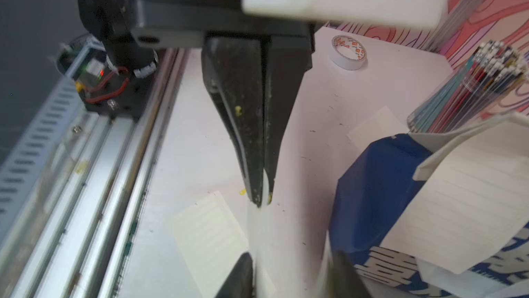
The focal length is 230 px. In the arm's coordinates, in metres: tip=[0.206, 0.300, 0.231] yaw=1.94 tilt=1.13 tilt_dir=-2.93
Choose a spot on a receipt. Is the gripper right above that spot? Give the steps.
Receipt: at (477, 205)
Where the gripper would land: (234, 296)
Gap right in the picture ~ 0.142 m
Gap up in the picture ~ 0.045 m
Picture right, in the arm's axes = (cos(yaw), sin(yaw)) = (cos(1.94), sin(1.94)) = (-0.361, 0.933)
Picture up, in the arm's axes = (-sin(yaw), cos(yaw)) = (-0.933, -0.361)
Move = gap right * picture right + gap up * picture up = 0.142 * (-0.361, 0.933) + 0.045 * (-0.933, -0.361) = (-0.093, 0.116) m
Goal = tip + move = (0.206, 0.300) + (-0.093, 0.116) = (0.113, 0.416) m
Distance to move = sqrt((-0.093)**2 + 0.116**2) = 0.149 m
Lined up (within 0.02 m)? 0.149 >= 0.02, so no
